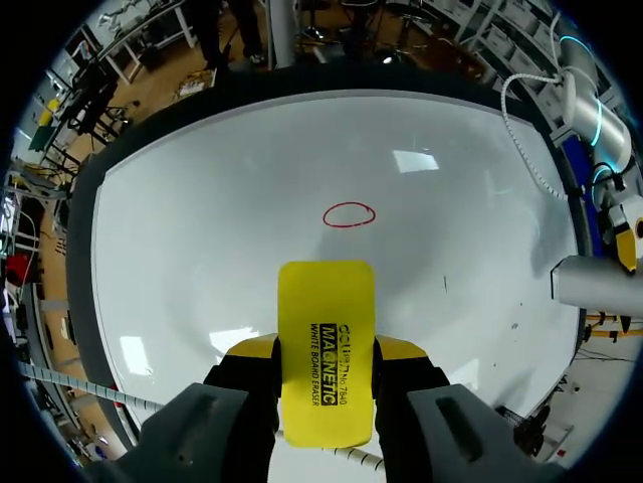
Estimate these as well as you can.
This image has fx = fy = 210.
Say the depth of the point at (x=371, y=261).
about 181 millimetres
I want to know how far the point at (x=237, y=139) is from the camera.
about 193 millimetres
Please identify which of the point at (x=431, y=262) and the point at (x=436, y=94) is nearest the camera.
the point at (x=431, y=262)
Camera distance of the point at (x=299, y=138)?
about 196 millimetres
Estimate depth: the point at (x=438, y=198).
about 194 millimetres
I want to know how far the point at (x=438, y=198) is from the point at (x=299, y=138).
about 155 millimetres
